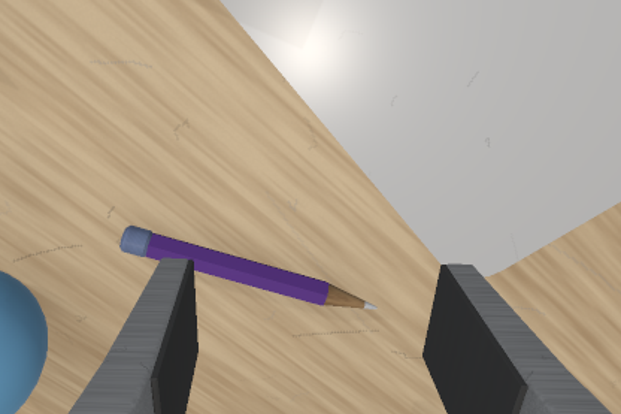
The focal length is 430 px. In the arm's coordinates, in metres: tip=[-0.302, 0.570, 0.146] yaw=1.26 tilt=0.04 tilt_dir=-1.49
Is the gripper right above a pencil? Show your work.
Pencil: pixel (239, 269)
Spot straight below the gripper: (303, 193)
Offset right in the picture: about -0.020 m
Offset up in the picture: about -0.025 m
Picture right, in the arm's axes = (cos(yaw), sin(yaw)) = (cos(1.26), sin(1.26)) = (0.306, 0.952)
Picture up, in the arm's axes = (-sin(yaw), cos(yaw)) = (-0.952, 0.306)
Move = offset right * picture right + offset up * picture up = -0.020 * (0.306, 0.952) + (-0.025) * (-0.952, 0.306) = (0.018, -0.027) m
Target = tip + move = (-0.302, 0.570) + (0.018, -0.027) = (-0.284, 0.543) m
Distance to move = sqrt(0.018^2 + (-0.027)^2) = 0.032 m
Lined up (within 0.02 m)? 0.032 >= 0.02, so no
